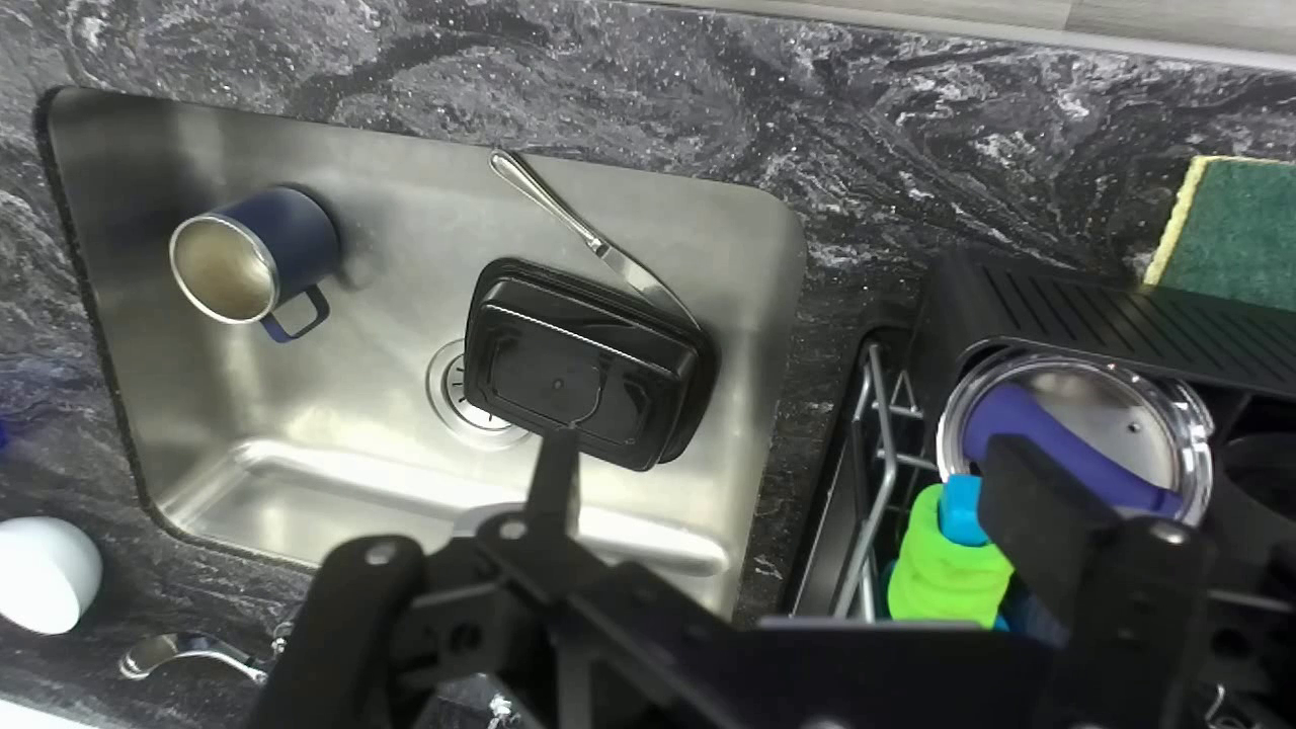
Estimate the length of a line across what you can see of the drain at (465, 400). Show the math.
True size ~ 10.9 cm
Opposite edges: (434, 356), (499, 446)
Size in the image = sqrt((499 - 434)**2 + (446 - 356)**2) = 111 px
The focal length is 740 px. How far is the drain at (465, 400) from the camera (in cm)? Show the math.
Distance from the camera = focal length * true size / size in the image = 740 * 10.9 / 111 = 72.7 cm
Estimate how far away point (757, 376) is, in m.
0.637
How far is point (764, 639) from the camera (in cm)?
8.5
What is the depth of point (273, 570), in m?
0.694
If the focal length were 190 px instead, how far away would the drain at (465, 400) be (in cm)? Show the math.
Distance from the camera = focal length * true size / size in the image = 190 * 10.9 / 111 = 18.7 cm
